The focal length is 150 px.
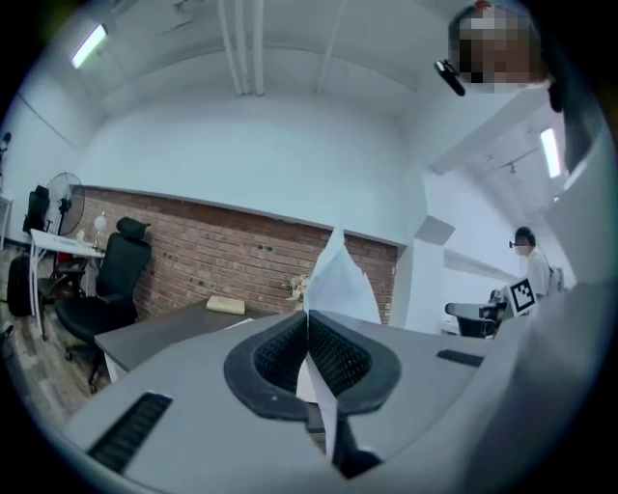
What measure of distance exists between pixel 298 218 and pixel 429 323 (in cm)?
136.3

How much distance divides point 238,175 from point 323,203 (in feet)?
2.183

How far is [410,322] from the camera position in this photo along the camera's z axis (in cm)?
90.1

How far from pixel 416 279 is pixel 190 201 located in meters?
1.856

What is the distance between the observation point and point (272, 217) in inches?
42.62

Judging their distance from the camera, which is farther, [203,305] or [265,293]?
[265,293]

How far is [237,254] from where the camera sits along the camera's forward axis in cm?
100.1

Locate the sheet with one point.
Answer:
(340, 279)

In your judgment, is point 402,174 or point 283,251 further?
point 402,174

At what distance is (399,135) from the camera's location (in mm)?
1334

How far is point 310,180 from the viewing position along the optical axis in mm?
1033

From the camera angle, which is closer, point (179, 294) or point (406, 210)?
point (179, 294)

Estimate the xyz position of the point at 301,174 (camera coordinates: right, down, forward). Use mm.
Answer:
(-53, -532, 1032)

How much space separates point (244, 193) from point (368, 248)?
105.0 cm

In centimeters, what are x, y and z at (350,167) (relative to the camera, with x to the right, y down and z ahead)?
(34.5, -64.9, 111.1)

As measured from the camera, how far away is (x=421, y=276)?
97.9 centimetres

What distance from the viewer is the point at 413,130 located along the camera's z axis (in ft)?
3.851

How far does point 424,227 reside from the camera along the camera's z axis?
0.965 meters
